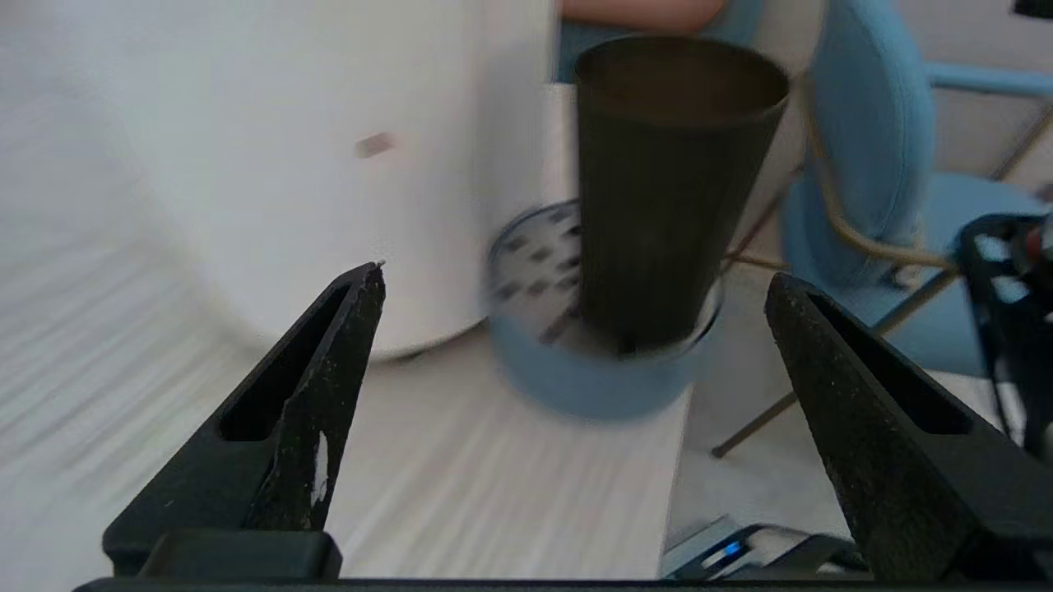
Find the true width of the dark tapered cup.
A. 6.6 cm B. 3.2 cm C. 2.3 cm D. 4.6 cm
A.
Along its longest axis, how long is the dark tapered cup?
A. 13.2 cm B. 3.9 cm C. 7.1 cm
A.
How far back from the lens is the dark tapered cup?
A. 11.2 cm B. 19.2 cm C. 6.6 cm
B.
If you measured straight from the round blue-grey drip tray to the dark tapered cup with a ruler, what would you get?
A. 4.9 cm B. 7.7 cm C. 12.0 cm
C.
